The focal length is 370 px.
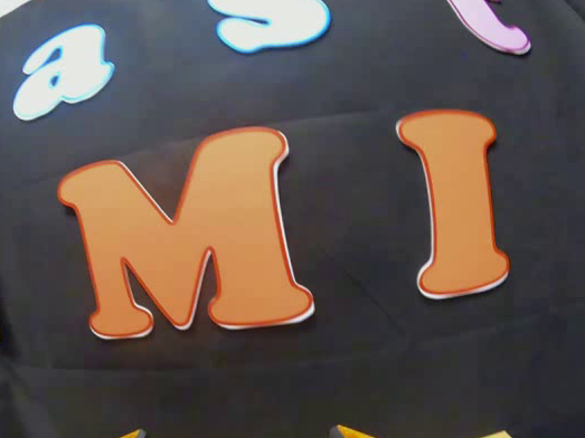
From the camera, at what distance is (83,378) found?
18.36 inches

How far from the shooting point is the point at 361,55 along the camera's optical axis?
0.50 metres

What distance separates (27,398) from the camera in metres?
0.46

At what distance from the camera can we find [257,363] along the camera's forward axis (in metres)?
0.47

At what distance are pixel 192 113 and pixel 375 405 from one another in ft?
1.88

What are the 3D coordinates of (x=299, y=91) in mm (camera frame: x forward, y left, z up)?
(498, -17, 214)

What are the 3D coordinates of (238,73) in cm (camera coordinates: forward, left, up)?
(50.2, 7.0, 25.5)

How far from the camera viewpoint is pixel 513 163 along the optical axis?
493mm

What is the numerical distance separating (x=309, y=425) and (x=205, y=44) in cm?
71.3

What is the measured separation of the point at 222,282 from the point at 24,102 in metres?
0.55

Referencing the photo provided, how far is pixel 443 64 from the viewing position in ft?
1.65

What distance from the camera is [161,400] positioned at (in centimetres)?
46.8

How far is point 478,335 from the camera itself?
1.584 feet

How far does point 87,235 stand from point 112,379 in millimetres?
271

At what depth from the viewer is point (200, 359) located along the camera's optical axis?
470mm

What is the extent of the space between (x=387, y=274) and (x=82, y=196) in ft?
1.53

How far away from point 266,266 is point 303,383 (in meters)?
0.21

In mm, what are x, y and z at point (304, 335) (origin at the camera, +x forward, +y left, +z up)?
(475, -21, -183)
